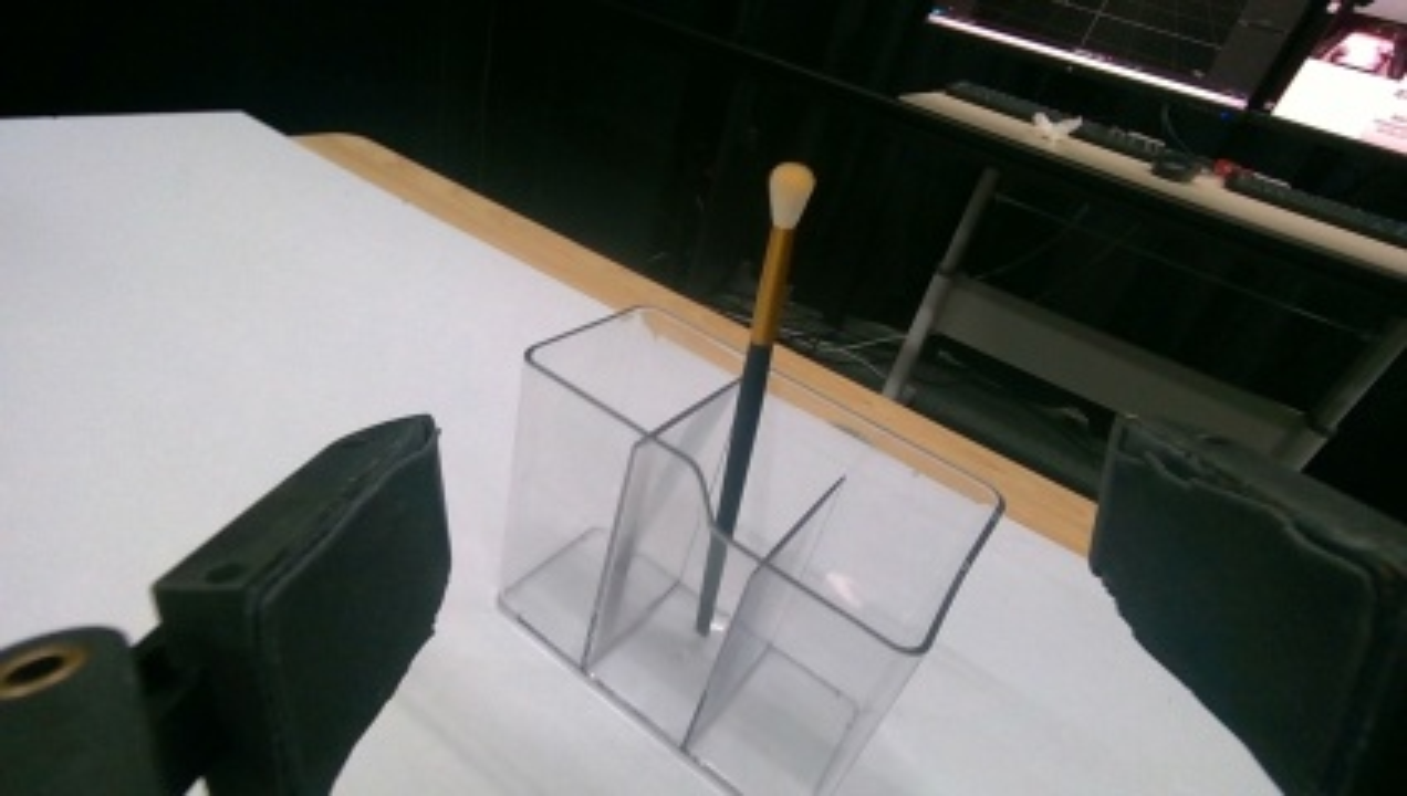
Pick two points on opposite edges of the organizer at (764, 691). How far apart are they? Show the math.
True size ≈ 12.6 cm
Opposite edges: (515, 452), (913, 665)
Size in pixels = sqrt((913 - 515)^2 + (665 - 452)^2) = 451 px
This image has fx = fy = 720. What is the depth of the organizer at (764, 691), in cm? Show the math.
Depth = focal length * true size / size in pixels = 720 * 12.6 / 451 = 20.1 cm
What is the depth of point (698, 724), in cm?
21.3
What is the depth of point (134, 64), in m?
1.09
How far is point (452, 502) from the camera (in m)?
0.29
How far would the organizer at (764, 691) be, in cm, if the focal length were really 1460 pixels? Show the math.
Depth = focal length * true size / size in pixels = 1460 * 12.6 / 451 = 40.8 cm
